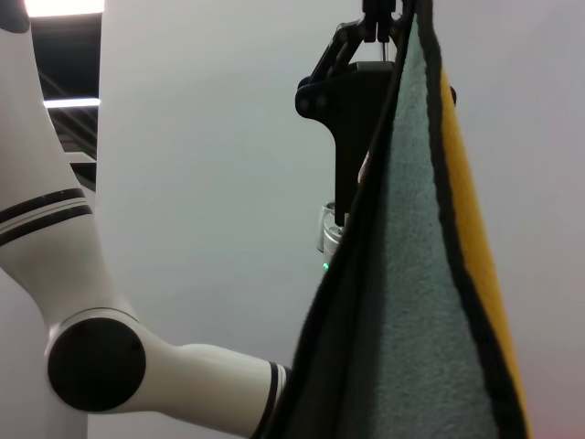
the spot at pixel <503, 230> camera range = 63.6 cm
line length the spot at pixel <260, 261> to the spot at pixel <289, 357> = 12.0 cm
Euclidean distance the spot at pixel <255, 273> to the spot at pixel <304, 255> = 6.5 cm
